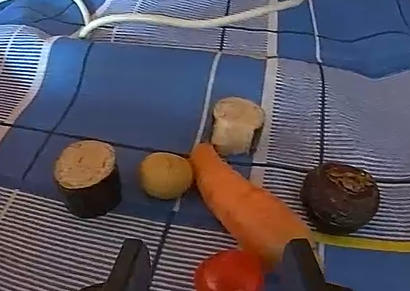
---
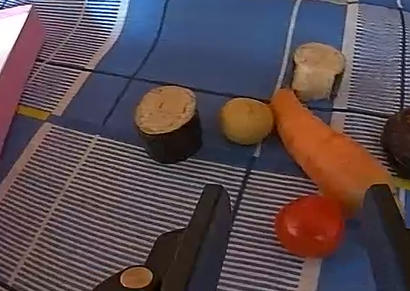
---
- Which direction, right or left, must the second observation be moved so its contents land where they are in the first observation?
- Left
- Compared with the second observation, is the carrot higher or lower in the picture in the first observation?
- Lower
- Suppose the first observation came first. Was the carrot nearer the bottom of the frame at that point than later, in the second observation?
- Yes
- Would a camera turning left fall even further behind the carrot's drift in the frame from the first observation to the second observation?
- Yes
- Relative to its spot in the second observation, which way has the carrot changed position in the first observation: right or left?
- Left
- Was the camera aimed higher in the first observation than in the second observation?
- Yes
